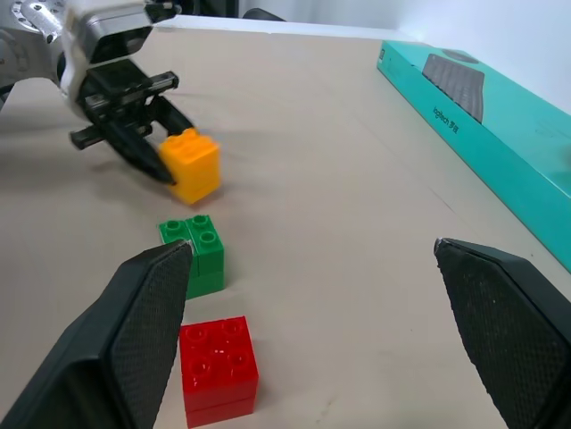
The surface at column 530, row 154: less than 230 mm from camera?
No
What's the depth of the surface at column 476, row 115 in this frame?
402 mm
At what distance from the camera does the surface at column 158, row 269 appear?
76 mm
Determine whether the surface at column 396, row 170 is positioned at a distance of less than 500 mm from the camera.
Yes
